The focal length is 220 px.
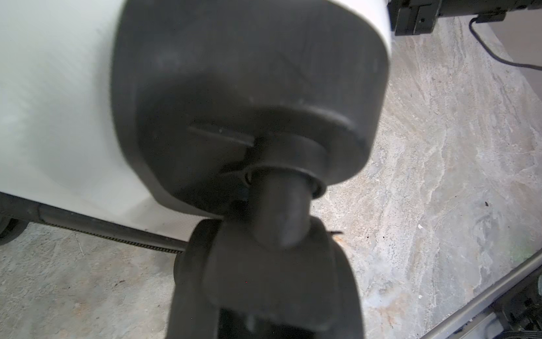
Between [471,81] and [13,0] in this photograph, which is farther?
[471,81]

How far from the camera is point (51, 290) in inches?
7.27

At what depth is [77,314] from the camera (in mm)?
186

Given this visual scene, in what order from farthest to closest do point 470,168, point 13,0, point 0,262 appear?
point 470,168 → point 0,262 → point 13,0

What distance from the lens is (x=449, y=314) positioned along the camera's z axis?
30.2 cm

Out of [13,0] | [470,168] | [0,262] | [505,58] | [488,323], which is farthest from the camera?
[505,58]

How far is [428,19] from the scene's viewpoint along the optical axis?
21.0 centimetres

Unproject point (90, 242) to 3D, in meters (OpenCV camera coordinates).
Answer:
(-0.184, 0.070, 0.205)

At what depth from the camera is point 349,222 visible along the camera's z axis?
0.298 m

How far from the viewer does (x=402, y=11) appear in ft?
0.709

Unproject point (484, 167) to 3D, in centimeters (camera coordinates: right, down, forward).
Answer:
(34.5, -0.3, 39.8)

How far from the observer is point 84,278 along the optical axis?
195 mm

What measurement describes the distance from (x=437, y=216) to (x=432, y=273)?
76mm

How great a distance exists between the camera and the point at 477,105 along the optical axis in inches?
17.27

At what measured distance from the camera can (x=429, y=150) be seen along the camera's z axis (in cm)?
37.5

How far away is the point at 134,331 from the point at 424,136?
461 millimetres

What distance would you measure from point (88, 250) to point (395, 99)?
18.23 inches

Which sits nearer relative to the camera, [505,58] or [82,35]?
[82,35]

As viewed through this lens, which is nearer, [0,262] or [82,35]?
[82,35]

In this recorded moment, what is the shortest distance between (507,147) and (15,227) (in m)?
0.696

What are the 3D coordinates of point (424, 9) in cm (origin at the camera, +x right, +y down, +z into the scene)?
(13.0, -12.7, 20.7)

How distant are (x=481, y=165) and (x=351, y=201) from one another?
0.835 ft

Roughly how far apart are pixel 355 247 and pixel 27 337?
0.348 m
